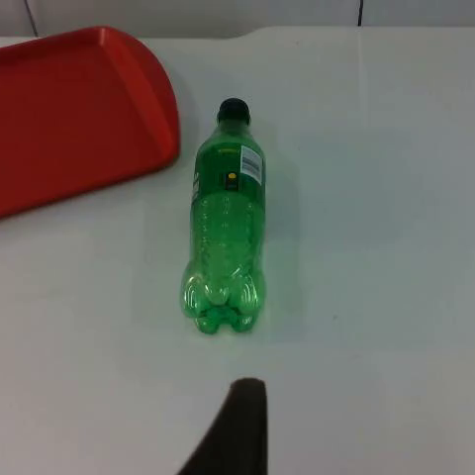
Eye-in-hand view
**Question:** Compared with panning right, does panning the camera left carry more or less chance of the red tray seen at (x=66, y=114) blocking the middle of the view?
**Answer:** more

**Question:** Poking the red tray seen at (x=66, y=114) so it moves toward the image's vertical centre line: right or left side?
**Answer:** left

